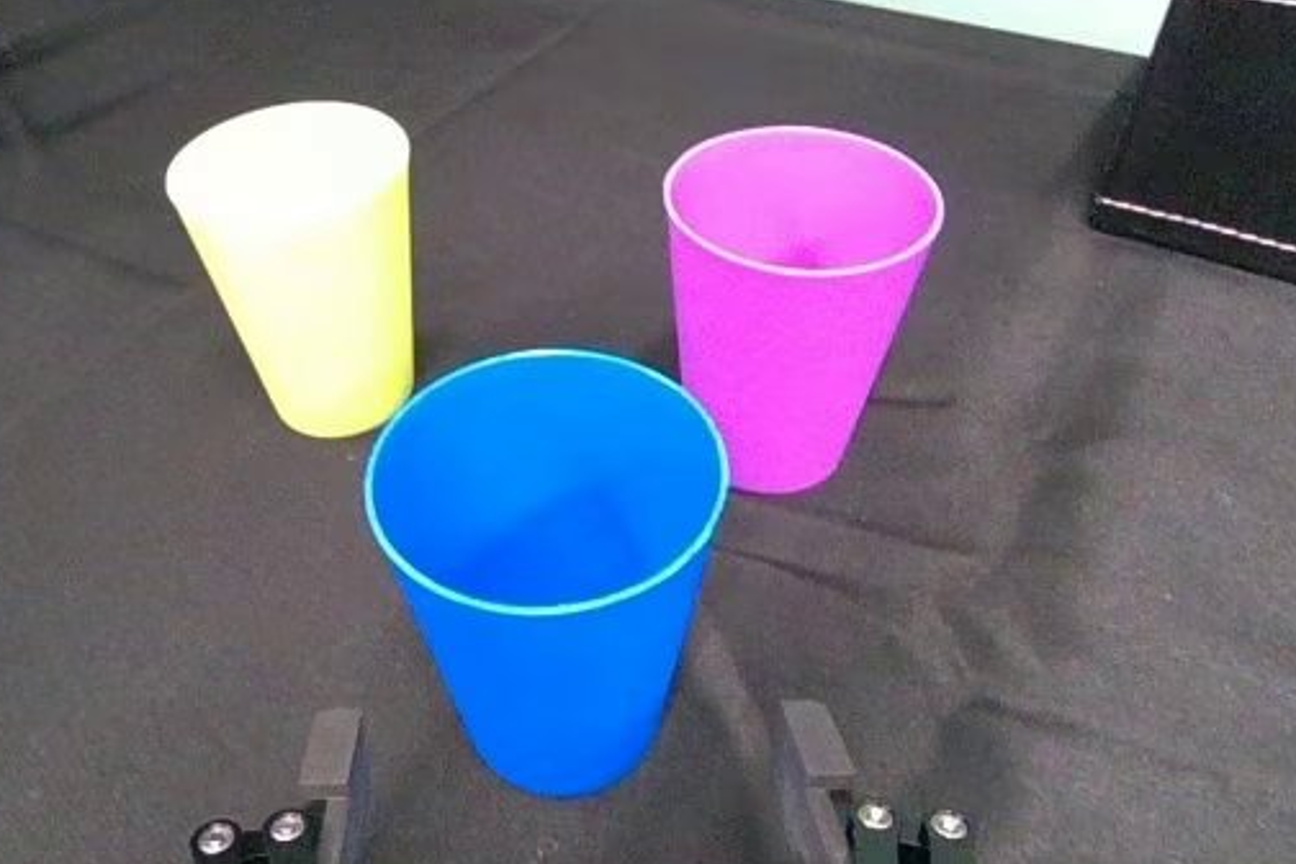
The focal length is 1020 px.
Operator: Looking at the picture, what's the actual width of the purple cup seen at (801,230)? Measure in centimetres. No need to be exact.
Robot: 5 centimetres
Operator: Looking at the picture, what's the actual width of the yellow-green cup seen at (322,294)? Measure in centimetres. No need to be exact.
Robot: 5 centimetres
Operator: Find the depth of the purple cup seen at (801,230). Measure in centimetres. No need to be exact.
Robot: 28 centimetres
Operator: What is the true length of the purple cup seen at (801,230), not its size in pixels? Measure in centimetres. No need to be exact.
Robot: 9 centimetres
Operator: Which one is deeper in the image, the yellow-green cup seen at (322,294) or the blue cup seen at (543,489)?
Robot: The yellow-green cup
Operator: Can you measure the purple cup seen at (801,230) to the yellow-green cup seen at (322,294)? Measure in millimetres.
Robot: 130 millimetres
